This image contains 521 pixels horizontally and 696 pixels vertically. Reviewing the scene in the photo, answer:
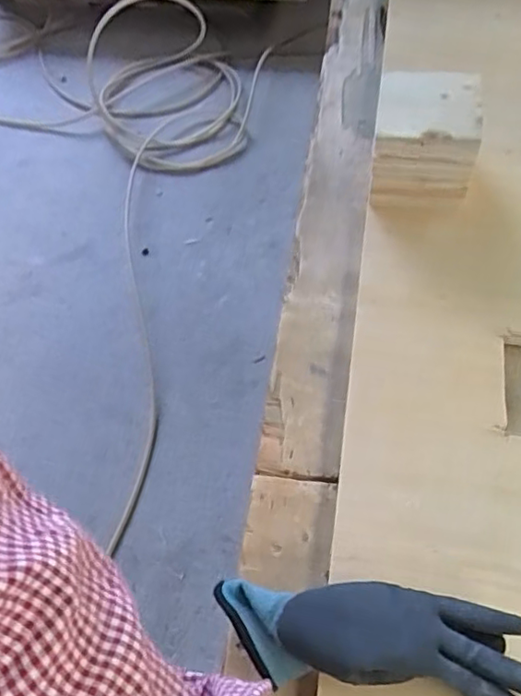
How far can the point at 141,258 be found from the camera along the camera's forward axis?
1.466 metres

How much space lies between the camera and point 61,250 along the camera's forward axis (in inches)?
58.71

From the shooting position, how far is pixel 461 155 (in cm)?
56.5

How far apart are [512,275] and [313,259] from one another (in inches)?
7.23

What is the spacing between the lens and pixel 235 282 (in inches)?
55.71

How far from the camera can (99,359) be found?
4.347ft

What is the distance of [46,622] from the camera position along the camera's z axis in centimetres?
20.7

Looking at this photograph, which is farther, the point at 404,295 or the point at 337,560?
the point at 404,295

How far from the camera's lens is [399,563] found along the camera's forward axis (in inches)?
16.36

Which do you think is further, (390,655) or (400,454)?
(400,454)

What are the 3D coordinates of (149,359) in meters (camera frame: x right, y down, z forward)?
(-0.234, 0.028, 1.304)

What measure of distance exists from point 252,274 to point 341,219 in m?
0.780

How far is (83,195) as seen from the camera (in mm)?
1581

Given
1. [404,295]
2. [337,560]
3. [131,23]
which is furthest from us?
[131,23]

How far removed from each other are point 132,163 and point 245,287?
0.509m

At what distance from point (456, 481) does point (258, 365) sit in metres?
0.861

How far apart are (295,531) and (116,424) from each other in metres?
0.823

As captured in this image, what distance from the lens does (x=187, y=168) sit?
1.649m

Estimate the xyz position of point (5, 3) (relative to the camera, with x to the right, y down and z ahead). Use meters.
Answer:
(-0.752, -1.006, 1.949)

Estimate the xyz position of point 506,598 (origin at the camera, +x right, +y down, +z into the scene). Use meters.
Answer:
(0.169, 0.171, 0.395)

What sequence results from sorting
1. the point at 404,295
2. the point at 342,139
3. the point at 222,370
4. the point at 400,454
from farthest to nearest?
1. the point at 222,370
2. the point at 342,139
3. the point at 404,295
4. the point at 400,454

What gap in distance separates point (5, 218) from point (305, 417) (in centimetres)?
128.5

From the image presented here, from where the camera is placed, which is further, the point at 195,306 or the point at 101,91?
the point at 101,91
